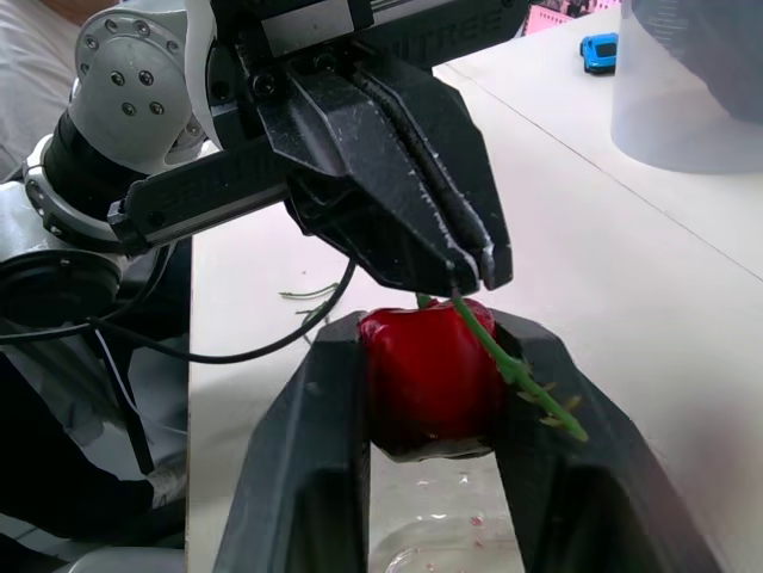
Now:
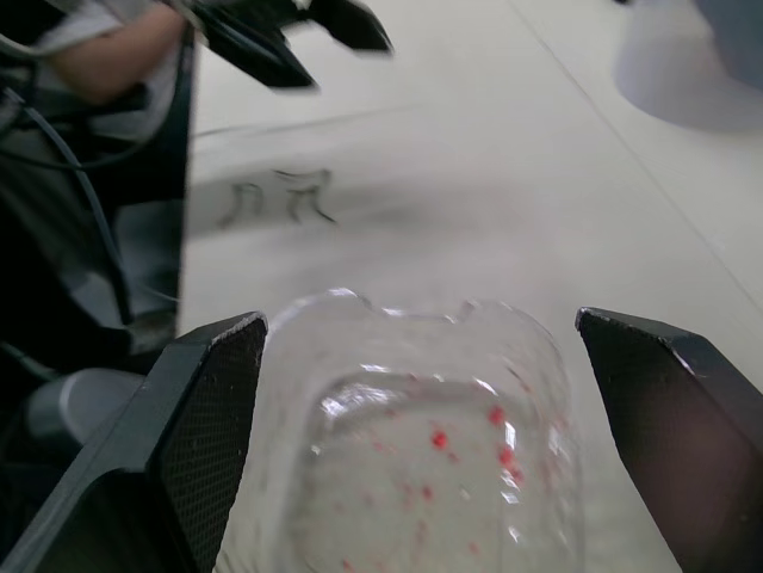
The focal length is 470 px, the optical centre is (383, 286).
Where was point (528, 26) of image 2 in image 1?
[512, 111]
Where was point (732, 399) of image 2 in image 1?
on the gripper
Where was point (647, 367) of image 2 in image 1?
on the gripper
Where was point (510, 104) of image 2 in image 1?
[513, 184]
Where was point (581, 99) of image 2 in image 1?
[584, 167]
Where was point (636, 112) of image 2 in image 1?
[645, 169]
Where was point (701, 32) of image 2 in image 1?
[695, 82]
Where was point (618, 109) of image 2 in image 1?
[625, 169]
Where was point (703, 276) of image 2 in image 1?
out of view
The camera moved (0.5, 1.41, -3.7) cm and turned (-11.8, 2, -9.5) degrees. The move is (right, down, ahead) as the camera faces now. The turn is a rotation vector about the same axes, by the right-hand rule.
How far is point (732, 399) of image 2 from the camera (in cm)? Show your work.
Same point in image 1: it moves with the camera, so can't triangulate
Depth by eye ≈ 6.2 cm
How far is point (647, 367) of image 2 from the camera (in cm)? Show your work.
Same point in image 1: it moves with the camera, so can't triangulate
Depth by eye ≈ 7.6 cm
